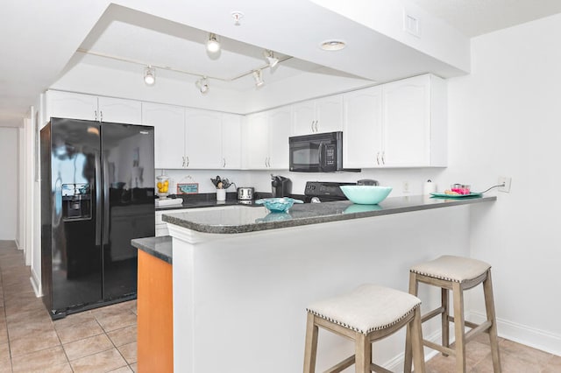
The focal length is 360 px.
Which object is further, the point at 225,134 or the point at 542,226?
the point at 225,134

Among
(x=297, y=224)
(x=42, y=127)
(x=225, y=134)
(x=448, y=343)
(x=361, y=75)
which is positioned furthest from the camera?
(x=225, y=134)

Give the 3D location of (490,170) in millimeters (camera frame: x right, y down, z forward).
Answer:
(1689, -130, 2900)

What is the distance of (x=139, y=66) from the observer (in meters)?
3.75

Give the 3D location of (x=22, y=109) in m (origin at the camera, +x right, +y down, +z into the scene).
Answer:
(-3.22, -0.97, 4.49)

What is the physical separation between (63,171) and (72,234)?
569mm

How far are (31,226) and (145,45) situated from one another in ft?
10.2

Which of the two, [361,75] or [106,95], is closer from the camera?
[361,75]

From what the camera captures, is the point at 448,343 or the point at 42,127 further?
the point at 42,127

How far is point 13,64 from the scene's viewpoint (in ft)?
8.79

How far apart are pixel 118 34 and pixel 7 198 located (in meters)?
5.28

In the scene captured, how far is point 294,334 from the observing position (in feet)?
5.74

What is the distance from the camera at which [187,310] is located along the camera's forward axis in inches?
55.7

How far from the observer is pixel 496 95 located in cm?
286

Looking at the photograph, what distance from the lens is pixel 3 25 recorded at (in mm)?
2012

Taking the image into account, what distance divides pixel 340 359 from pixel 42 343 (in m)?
2.30

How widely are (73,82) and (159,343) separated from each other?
2.92 metres

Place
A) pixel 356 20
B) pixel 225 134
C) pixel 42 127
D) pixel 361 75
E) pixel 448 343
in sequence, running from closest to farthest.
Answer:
pixel 356 20
pixel 448 343
pixel 361 75
pixel 42 127
pixel 225 134

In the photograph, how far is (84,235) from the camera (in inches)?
130

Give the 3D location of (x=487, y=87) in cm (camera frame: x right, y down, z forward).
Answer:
(167, -79, 290)

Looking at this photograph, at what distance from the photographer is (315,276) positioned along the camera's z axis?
182 cm

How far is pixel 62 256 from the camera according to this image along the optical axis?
322 centimetres

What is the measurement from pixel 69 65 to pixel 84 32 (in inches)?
63.4
